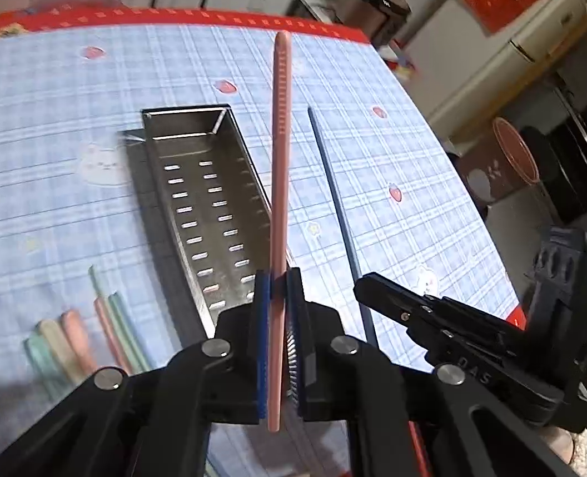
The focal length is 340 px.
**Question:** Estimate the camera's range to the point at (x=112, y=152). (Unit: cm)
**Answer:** 30 centimeters from the camera.

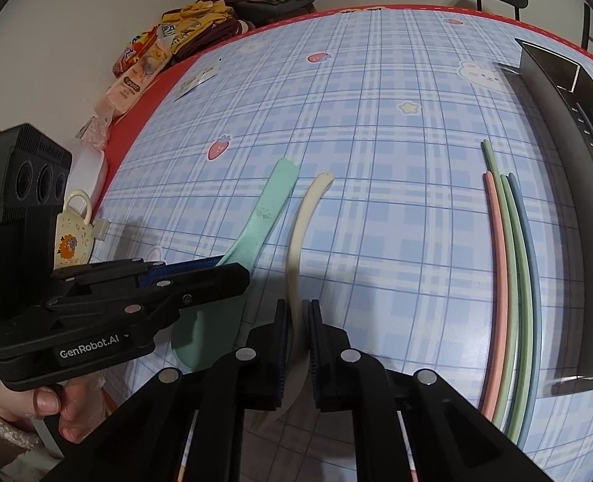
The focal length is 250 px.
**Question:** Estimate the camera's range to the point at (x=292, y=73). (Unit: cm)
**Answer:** 23 centimeters from the camera.

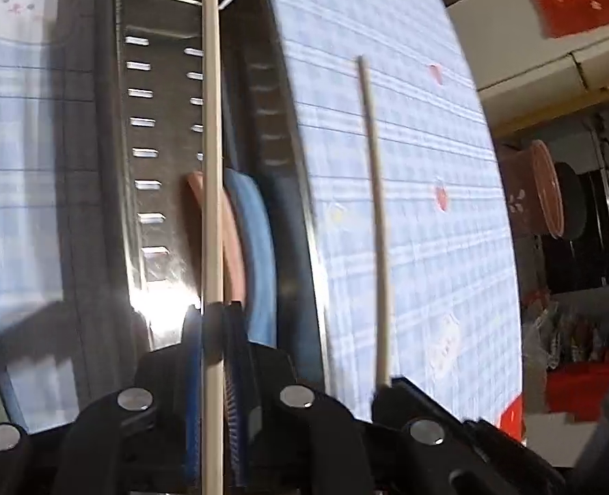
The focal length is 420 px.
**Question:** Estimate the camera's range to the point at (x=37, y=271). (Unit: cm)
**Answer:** 14 centimeters from the camera.

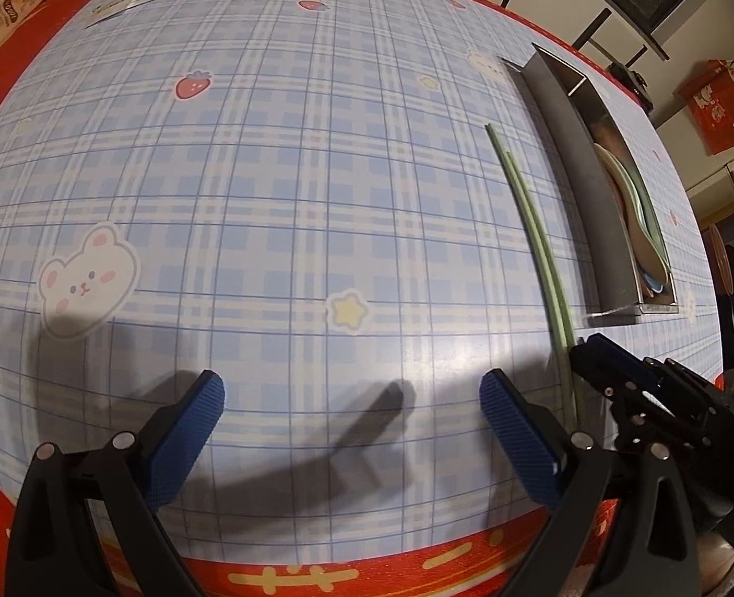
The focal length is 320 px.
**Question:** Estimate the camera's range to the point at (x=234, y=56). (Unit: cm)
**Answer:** 17 centimeters from the camera.

